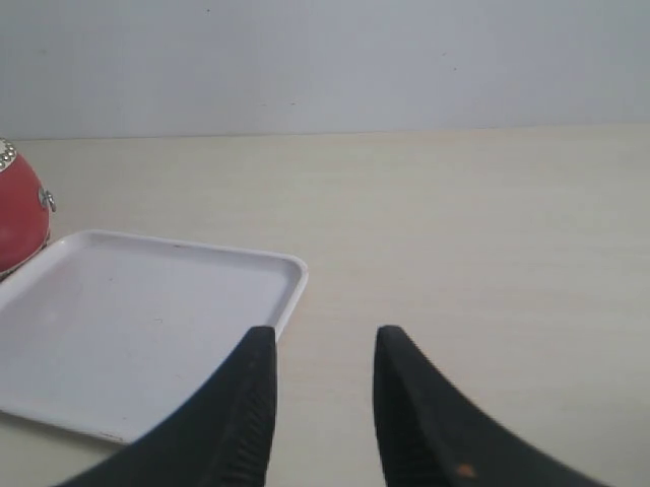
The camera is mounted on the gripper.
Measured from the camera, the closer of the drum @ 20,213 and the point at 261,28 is the drum @ 20,213.
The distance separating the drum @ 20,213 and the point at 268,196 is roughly 236 millimetres.
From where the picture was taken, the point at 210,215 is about 529 millimetres away.
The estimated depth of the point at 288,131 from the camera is 692 millimetres.
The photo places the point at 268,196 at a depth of 555 millimetres.
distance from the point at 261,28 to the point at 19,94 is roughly 372 millimetres
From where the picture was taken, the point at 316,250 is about 464 millimetres away.
